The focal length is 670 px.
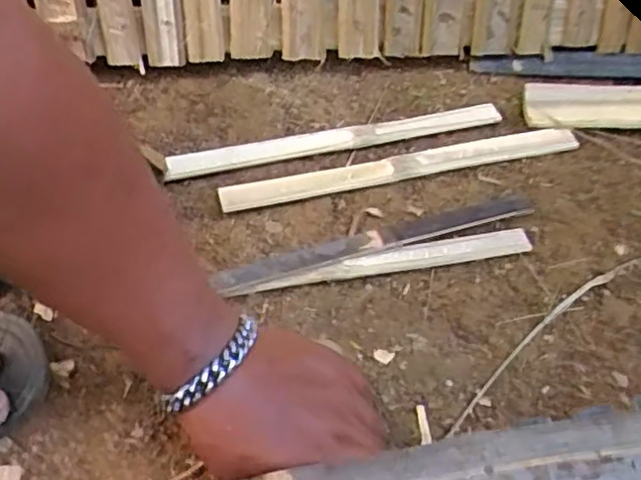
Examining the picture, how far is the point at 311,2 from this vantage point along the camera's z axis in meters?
0.65

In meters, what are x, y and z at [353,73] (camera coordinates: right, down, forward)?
(0.033, -0.166, 0.666)

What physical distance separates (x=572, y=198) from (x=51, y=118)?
45.9 centimetres

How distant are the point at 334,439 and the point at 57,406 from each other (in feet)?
0.72

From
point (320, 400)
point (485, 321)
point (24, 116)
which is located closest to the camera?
point (24, 116)

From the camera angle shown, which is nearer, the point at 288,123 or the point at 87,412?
the point at 87,412

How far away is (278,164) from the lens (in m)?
0.59

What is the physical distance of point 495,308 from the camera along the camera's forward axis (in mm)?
509

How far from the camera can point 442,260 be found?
0.53 meters

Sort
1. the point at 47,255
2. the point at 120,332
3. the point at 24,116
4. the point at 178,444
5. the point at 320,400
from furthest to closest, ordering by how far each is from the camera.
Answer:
the point at 178,444 > the point at 320,400 > the point at 120,332 > the point at 47,255 > the point at 24,116

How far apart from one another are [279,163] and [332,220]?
0.247ft

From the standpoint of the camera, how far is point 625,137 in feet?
2.02

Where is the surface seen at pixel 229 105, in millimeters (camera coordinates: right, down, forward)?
(-85, -126, 628)

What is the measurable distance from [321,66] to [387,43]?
6.8 centimetres

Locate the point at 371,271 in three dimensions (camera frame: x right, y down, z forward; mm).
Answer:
(40, 25, 524)

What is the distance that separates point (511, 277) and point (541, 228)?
0.188 ft

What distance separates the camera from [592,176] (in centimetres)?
59.3

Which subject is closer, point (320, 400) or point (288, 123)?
point (320, 400)

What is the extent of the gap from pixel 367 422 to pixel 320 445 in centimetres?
3.8

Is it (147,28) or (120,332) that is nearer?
(120,332)

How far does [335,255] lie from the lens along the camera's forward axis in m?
0.52

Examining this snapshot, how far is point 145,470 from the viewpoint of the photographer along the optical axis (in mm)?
444

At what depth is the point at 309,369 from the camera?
0.38 m
